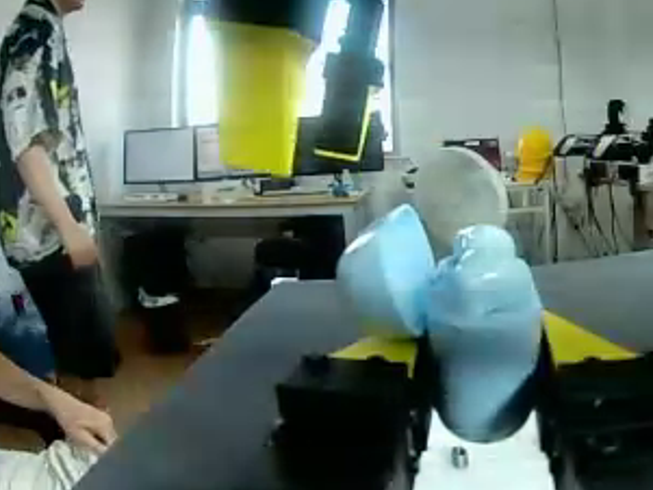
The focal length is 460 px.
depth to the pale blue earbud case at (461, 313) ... 9.3 centimetres.
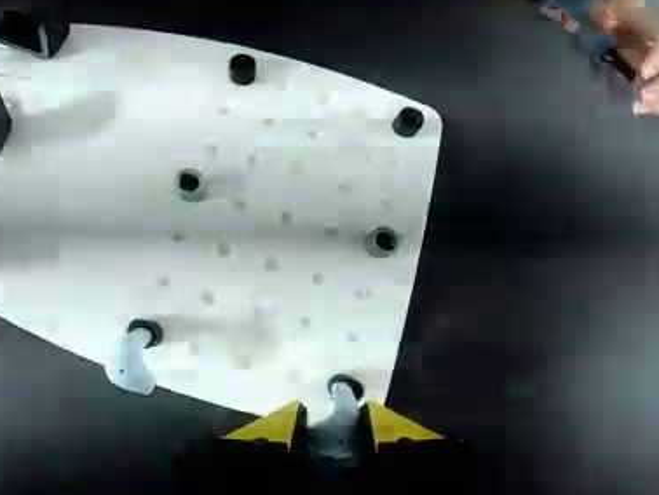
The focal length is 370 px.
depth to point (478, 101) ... 19.4 centimetres.
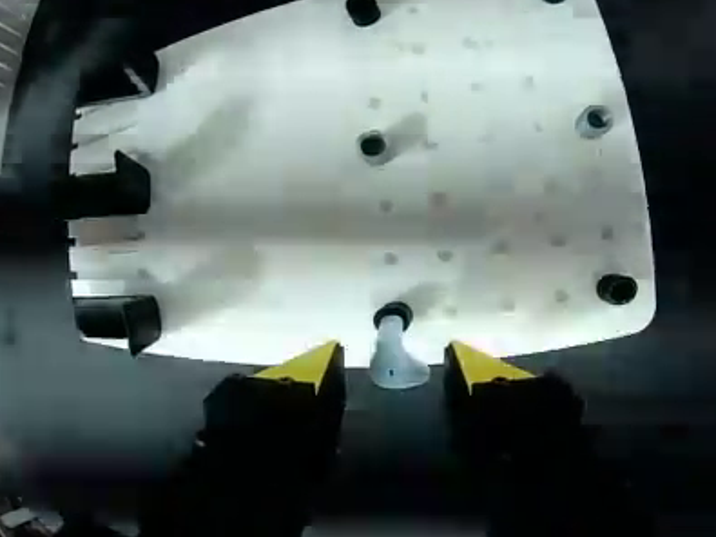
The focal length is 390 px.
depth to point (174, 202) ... 16.3 centimetres.
